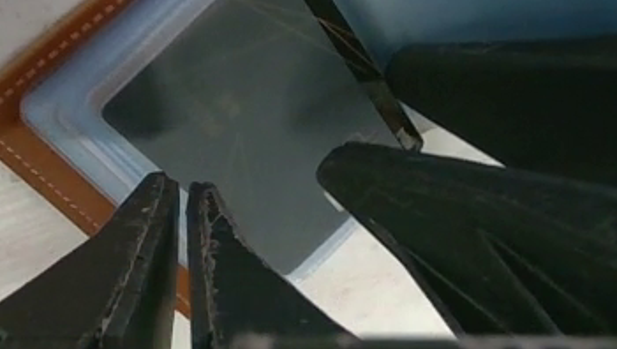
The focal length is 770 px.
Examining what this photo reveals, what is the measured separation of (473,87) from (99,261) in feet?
0.374

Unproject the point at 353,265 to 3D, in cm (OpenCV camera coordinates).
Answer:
(1.4, 3.0, 26.2)

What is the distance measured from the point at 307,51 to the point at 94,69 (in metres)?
0.051

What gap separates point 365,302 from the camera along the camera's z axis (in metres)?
0.280

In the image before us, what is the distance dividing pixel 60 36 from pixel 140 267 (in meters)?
0.075

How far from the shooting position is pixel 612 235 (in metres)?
0.136

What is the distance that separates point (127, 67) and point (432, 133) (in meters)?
0.102

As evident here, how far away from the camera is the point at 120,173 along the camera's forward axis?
165 mm

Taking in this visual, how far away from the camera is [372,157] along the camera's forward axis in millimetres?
165

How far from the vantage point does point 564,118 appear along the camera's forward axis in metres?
0.181

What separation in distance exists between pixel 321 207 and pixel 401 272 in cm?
8.2

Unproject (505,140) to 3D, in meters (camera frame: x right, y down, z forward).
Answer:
(0.047, -0.009, 0.193)

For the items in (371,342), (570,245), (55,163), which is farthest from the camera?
(55,163)

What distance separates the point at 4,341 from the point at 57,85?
0.091 meters

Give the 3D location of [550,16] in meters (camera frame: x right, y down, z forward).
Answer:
(0.056, -0.037, 0.183)

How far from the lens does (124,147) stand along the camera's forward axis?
16.2 cm

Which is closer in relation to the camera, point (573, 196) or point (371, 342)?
point (371, 342)

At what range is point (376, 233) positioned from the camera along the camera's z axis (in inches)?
6.91

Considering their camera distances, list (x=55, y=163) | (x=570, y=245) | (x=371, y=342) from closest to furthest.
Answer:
1. (x=371, y=342)
2. (x=570, y=245)
3. (x=55, y=163)

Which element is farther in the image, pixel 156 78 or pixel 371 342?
pixel 156 78

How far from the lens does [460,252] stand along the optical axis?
0.161m

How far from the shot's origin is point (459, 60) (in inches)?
7.16
